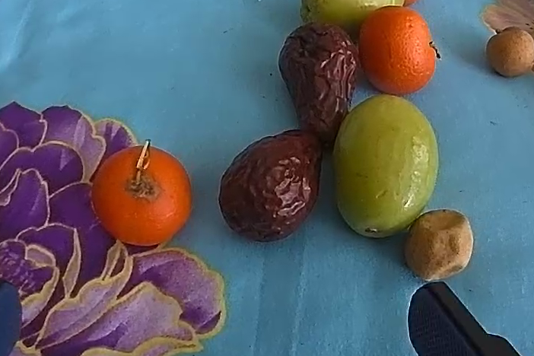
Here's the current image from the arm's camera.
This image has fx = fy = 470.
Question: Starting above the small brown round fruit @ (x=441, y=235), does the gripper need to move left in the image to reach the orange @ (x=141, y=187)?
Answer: Yes.

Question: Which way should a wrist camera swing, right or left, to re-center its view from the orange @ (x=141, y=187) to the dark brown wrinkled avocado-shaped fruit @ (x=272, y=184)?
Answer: Right.

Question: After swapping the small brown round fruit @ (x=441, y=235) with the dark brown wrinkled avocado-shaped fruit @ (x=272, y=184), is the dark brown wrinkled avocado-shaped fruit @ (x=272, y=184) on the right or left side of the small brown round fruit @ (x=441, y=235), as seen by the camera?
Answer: Right.

